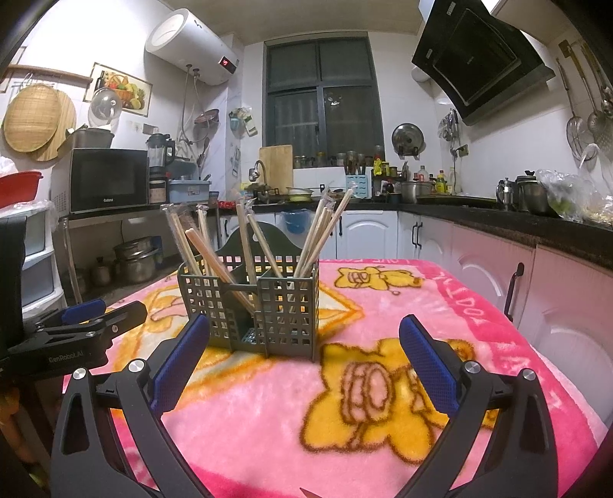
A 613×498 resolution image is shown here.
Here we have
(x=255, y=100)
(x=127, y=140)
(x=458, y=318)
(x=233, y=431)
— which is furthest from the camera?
(x=255, y=100)

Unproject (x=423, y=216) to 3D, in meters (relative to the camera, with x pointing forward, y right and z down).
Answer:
(0.926, 0.521, -0.154)

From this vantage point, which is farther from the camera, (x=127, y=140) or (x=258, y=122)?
(x=258, y=122)

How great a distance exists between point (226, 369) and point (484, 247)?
0.578 meters

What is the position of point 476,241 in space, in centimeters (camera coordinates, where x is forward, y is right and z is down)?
(48.0, 43.6, -2.7)

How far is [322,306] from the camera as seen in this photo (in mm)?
414

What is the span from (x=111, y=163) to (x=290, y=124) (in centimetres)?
184.1

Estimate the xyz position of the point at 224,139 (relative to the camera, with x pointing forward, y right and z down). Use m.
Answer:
(1.798, -0.695, -0.975)

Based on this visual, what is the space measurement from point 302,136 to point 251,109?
1.937ft

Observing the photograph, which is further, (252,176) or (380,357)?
(252,176)

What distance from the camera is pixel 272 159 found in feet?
6.594

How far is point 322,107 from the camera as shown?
198.1 centimetres

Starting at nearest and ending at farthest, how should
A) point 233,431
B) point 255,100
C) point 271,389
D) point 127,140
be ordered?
1. point 233,431
2. point 271,389
3. point 127,140
4. point 255,100

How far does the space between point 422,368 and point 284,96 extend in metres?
2.601

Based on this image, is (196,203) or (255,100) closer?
(196,203)

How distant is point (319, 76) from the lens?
6.307 feet

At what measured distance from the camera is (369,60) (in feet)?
5.722

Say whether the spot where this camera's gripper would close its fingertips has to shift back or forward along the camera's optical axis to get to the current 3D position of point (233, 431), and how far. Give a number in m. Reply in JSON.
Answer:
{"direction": "forward", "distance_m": 0.026}

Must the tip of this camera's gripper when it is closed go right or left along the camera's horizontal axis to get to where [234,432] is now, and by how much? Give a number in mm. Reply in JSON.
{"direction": "left", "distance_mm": 62}

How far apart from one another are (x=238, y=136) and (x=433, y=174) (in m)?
1.827

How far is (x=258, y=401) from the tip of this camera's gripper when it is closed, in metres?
0.138

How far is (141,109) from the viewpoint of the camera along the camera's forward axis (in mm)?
1102

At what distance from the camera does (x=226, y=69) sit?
4.820ft

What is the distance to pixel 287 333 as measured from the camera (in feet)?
0.866

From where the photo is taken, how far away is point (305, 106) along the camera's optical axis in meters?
2.045

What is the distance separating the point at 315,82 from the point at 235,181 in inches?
51.22

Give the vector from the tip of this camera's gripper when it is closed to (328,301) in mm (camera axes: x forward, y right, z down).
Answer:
(305, 45, 56)
